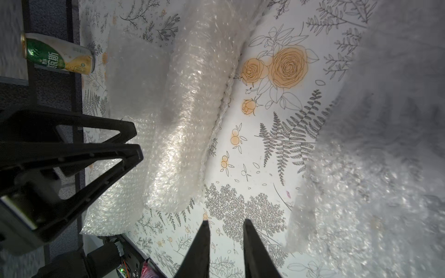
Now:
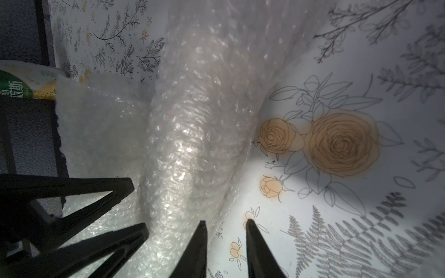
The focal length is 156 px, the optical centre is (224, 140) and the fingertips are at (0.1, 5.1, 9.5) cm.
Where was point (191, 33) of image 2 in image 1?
out of view
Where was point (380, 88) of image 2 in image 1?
[307, 29]
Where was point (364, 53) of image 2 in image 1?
[299, 10]
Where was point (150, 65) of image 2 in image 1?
[166, 35]
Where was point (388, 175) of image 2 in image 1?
[312, 80]
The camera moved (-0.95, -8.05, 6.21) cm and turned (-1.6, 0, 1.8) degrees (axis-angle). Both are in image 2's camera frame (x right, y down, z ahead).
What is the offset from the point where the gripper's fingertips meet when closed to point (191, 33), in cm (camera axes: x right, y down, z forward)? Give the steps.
Same point in image 1: out of view, so can't triangulate
Depth by eye ≈ 7.8 cm
Right of the camera ≈ -1.6 cm
Down from the camera ≈ -4.9 cm
Offset = (right, down, depth) − fingertips = (-1.6, -4.9, 7.8) − (0.1, 5.1, 9.5) = (-1.7, -10.0, -1.7) cm
Would the fingertips close on that exact spot? no
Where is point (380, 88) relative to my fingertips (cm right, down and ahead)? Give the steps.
Same point in image 1: (307, 29)
Lens distortion: small
With the camera's turn undone = (307, 29) rotated by (1.6, 0, -1.8) degrees = (305, 20)
Parallax in x = 305 − 380 = -75 px
Pixels from centre = 305 − 224 = 81 px
Depth = (focal length × move right − pixels from centre × move ahead) / parallax = (156 × (-0.95) − 81 × 6.21) / (-75) = (-148.2 − 503.01) / (-75) = -651.21 / (-75) = 8.7 cm
Right of the camera ≈ 8.7 cm
Down from the camera ≈ -2.7 cm
Offset = (right, down, depth) − fingertips = (8.7, -2.7, 8.7) − (0.1, 5.1, 9.5) = (8.6, -7.8, -0.8) cm
Would the fingertips close on that exact spot? no
